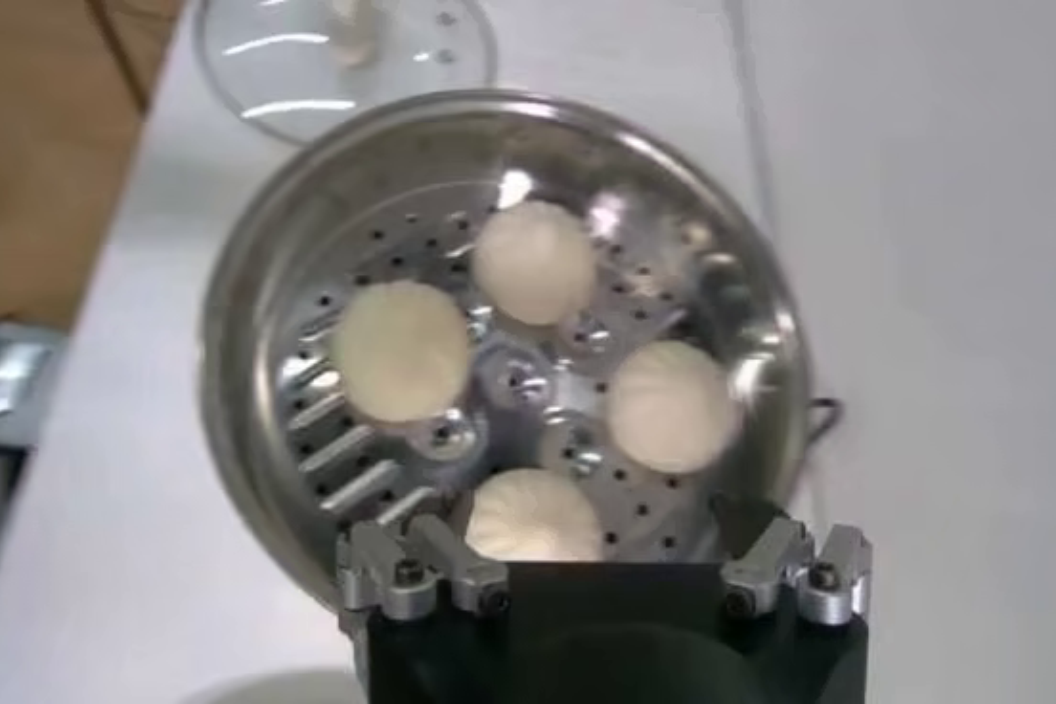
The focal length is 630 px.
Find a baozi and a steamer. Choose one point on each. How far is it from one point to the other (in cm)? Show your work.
Baozi: at (534, 261), depth ≈ 36.3 cm
Steamer: at (255, 289), depth ≈ 31.6 cm
Offset in the image plane ≈ 14.1 cm
Depth offset = 36.3 - 31.6 = 4.7 cm
Total distance = √(offset in the image plane² + depth offset²) = √(14.1² + 4.7²) = 14.9 cm
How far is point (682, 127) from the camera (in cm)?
68.9
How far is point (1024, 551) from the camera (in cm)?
55.6
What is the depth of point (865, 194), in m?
0.693
